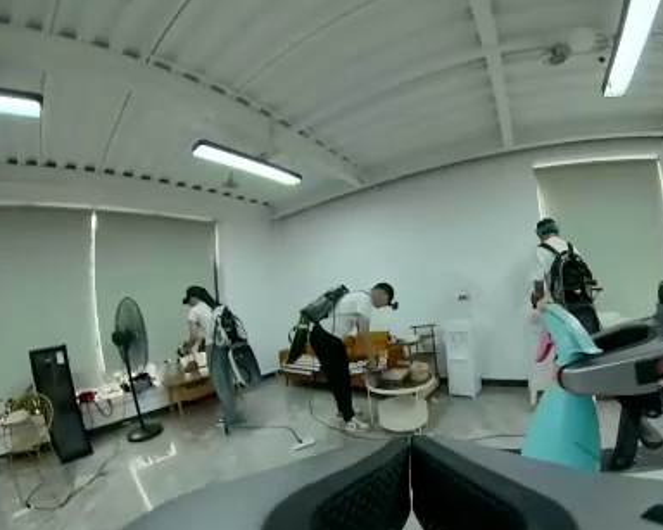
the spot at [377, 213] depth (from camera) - 357.6 centimeters.
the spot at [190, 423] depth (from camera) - 250.3 centimeters.
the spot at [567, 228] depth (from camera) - 214.5 centimeters.
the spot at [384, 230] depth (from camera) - 349.0 centimeters.
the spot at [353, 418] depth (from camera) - 217.3 centimeters.
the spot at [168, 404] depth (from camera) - 284.6 centimeters.
